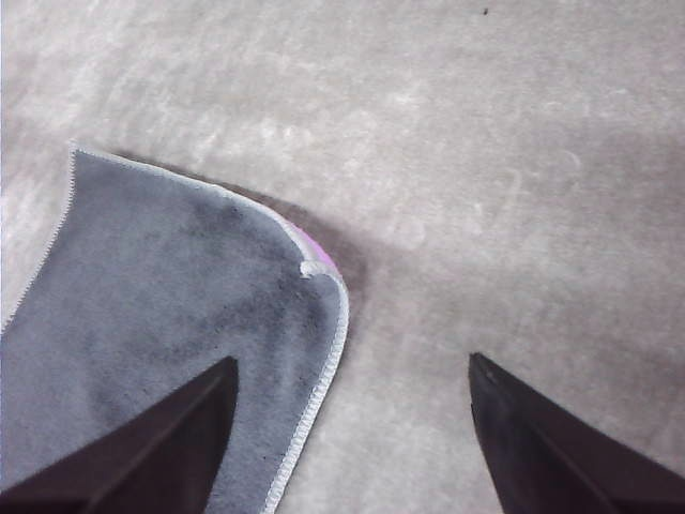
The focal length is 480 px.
Check if the surface at (133, 169) is closer to camera than the surface at (335, 190).
A. No
B. Yes
Answer: A
From the camera, how far is the surface at (564, 452)?
A. 79 mm
B. 46 mm
Answer: A
Work out whether the surface at (387, 449) or the surface at (516, 77) is the more distant one.
A. the surface at (516, 77)
B. the surface at (387, 449)
Answer: A
